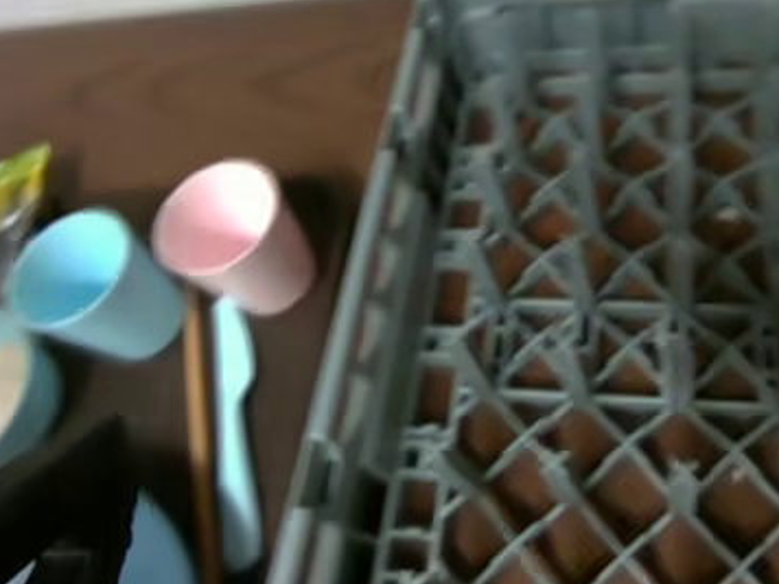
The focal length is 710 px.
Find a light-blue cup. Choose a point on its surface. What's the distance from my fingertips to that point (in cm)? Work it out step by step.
Where the fingertips would meet: pixel (495, 472), depth ~ 9.5 cm
Light-blue cup: pixel (121, 320), depth ~ 42.4 cm
Forward = object depth - fingertip depth = 42.4 - 9.5 = 32.9 cm
Right of the fingertips ~ -22.5 cm
Down from the fingertips ~ 3.1 cm
Straight-line distance = sqrt(forward**2 + right**2 + down**2) = sqrt(32.9**2 + (-22.5)**2 + 3.1**2) = 40.0 cm
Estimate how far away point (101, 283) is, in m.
0.46
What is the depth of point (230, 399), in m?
0.44
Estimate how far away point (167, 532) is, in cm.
37.0
